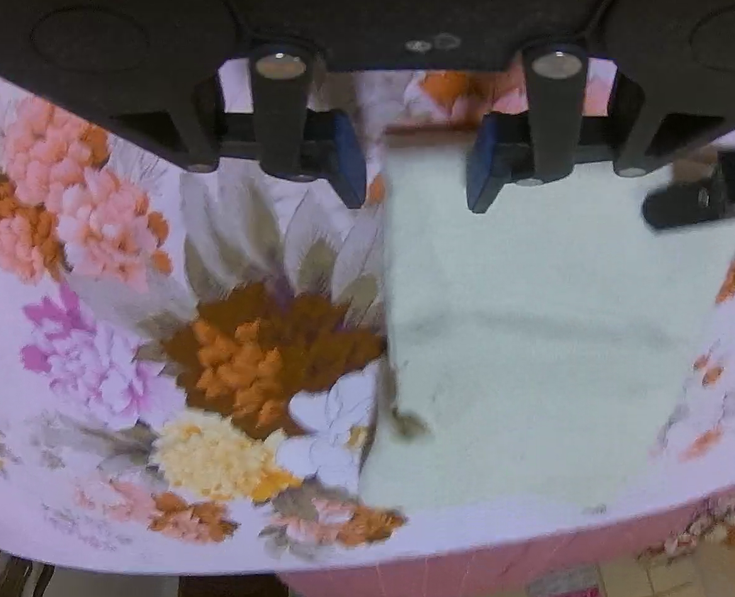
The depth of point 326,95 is 6.3 inches.
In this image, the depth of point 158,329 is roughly 9.0 inches.
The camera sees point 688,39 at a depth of 1.6 inches.
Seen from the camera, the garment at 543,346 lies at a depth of 8.3 inches.
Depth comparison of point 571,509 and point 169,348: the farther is point 571,509.
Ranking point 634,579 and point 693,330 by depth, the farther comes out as point 634,579.
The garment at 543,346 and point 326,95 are 5.8 inches apart.
